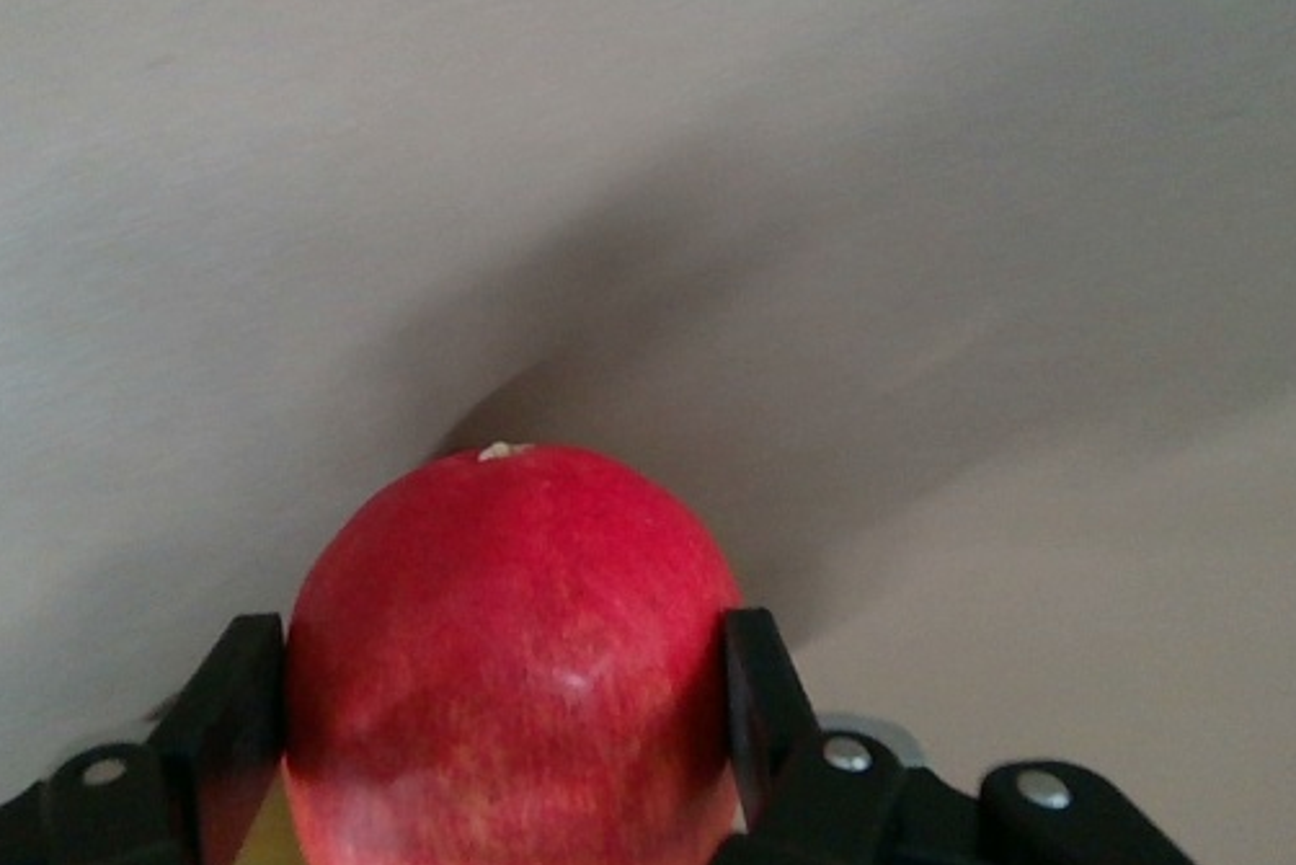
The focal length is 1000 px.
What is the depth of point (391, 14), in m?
0.175
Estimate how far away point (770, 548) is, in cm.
20.3
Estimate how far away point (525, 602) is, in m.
0.132
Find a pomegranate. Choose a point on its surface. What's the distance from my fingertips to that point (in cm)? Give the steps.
Where the fingertips would meet: pixel (503, 649), depth: about 16.4 cm
Pomegranate: pixel (507, 734), depth: about 12.5 cm
Forward = object depth - fingertip depth = 12.5 - 16.4 = -3.9 cm
Right of the fingertips: about 0.3 cm
Down from the fingertips: about -0.4 cm
Total distance = sqrt(forward^2 + right^2 + down^2) = sqrt((-3.9)^2 + 0.3^2 + (-0.4)^2) = 3.9 cm
